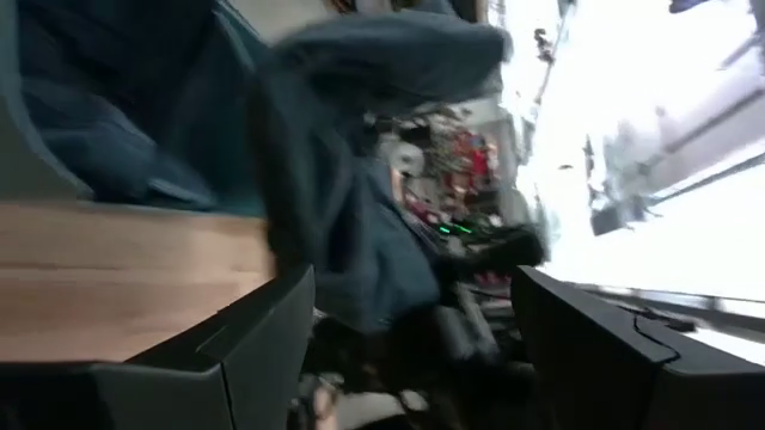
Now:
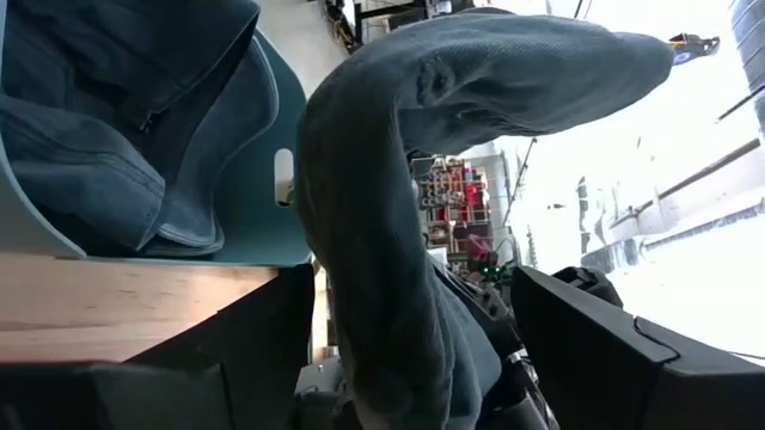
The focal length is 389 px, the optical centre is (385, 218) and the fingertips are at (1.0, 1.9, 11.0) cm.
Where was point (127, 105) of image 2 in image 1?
[118, 83]
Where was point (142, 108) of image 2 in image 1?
[131, 83]
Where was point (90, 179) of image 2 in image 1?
[91, 141]
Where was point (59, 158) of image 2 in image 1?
[65, 125]
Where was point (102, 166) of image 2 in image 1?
[98, 131]
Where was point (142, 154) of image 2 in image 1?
[134, 122]
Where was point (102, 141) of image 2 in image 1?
[98, 111]
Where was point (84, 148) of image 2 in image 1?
[84, 117]
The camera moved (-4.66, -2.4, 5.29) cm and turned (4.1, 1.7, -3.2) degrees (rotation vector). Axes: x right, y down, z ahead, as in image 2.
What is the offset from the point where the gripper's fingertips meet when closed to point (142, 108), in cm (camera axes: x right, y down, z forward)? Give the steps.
In image 1: (131, 83)
Lens distortion: small, but there's too little parallax to triangulate reliably
Depth ≈ 27.0 cm
Right of the camera ≈ -17.0 cm
Down from the camera ≈ -7.8 cm
Offset = (right, down, depth) − fingertips = (-17.0, -7.8, 27.0) − (1.0, 1.9, 11.0) = (-18.0, -9.7, 16.0) cm
Is that point where the fingertips would close? no
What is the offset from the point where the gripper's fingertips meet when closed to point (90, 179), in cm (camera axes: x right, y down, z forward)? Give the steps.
In image 1: (91, 141)
Lens distortion: small
Corrected for the turn = (91, 141) rotated by (-4.1, -1.7, 3.2) degrees = (81, 151)
Shift in y = 151 − 179 = -28 px
Pixels from centre = 151 − 218 = -67 px
Depth = (focal length × move down − pixels from centre × move ahead) / shift = (389 × (-2.4) − (-67) × 5.29) / (-28) = (-933.6 − (-354.43)) / (-28) = -579.17 / (-28) = 20.7 cm
Right of the camera ≈ -15.9 cm
Down from the camera ≈ -2.1 cm
Offset = (right, down, depth) − fingertips = (-15.9, -2.1, 20.7) − (1.0, 1.9, 11.0) = (-16.9, -4.0, 9.7) cm
Is that point where the fingertips would close? no
